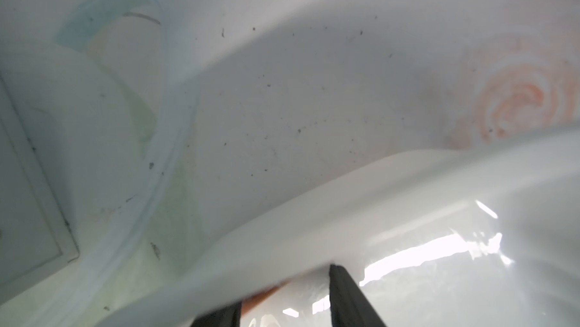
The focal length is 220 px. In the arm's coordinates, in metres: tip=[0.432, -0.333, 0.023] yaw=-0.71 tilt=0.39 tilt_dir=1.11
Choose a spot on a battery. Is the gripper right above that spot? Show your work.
Battery: pixel (264, 295)
Going straight down, the gripper lands at: (286, 268)
Offset right in the picture ≈ -0.010 m
Offset up in the picture ≈ -0.013 m
Picture right, in the arm's axes = (cos(yaw), sin(yaw)) = (cos(-0.71), sin(-0.71)) = (0.758, -0.652)
Picture up, in the arm's axes = (-sin(yaw), cos(yaw)) = (0.652, 0.758)
Move = offset right × picture right + offset up × picture up = -0.010 × (0.758, -0.652) + (-0.013) × (0.652, 0.758) = (-0.016, -0.003) m
New position = tip + move = (0.432, -0.333) + (-0.016, -0.003) = (0.416, -0.336) m
Length of the move = √((-0.016)² + (-0.003)²) = 0.016 m
Lined up (within 0.02 m)? 0.016 < 0.02, so yes
